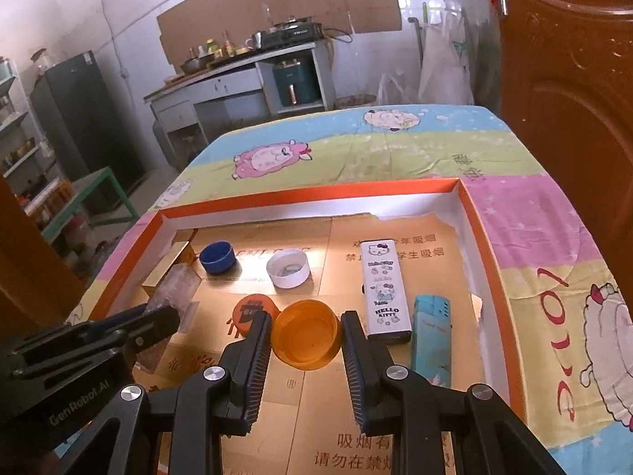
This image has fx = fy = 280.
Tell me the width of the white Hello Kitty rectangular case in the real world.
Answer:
roughly 0.024 meters
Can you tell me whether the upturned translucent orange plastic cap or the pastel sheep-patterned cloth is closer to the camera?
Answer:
the upturned translucent orange plastic cap
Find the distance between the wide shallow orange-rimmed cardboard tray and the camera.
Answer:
roughly 0.148 meters
